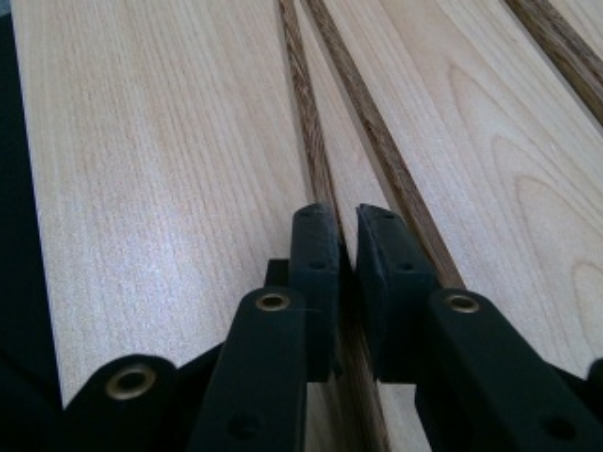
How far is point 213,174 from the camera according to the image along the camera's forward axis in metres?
0.125

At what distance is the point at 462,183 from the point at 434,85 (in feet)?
0.126

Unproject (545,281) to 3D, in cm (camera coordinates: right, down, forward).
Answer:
(6.8, 1.5, 11.2)

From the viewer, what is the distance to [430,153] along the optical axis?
0.128 metres

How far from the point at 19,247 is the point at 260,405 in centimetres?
10.7

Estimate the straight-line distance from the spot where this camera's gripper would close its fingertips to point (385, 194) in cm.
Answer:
2.5

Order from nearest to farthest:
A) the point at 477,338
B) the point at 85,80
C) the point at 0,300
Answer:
the point at 477,338 → the point at 0,300 → the point at 85,80

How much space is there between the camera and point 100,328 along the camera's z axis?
0.352 feet

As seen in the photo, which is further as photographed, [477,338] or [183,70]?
[183,70]

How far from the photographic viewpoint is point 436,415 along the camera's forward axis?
6.9 cm

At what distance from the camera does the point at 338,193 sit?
12.3 cm

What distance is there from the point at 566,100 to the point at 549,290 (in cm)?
7.0

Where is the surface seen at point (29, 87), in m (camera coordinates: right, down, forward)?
(-0.091, -0.046, 0.138)

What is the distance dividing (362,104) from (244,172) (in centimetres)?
4.6

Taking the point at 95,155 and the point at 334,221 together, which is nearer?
the point at 334,221

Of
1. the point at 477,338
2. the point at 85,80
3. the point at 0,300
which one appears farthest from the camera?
the point at 85,80

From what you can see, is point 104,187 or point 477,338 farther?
point 104,187

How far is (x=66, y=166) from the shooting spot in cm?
12.6

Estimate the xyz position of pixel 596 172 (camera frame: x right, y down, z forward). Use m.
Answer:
(0.093, -0.017, 0.126)

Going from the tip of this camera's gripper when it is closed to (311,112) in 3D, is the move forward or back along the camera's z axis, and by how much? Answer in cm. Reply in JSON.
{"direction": "forward", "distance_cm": 2.3}

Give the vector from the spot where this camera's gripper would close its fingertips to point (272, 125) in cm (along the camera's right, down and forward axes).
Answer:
(-2.1, -4.1, 2.1)

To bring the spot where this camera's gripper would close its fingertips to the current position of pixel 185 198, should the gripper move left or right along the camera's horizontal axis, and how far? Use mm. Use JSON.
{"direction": "left", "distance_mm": 45}

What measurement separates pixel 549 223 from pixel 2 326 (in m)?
0.157

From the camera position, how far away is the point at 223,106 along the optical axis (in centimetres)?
13.6

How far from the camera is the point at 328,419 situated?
86mm

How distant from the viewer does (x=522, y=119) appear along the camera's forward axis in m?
0.134

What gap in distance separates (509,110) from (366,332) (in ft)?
0.313
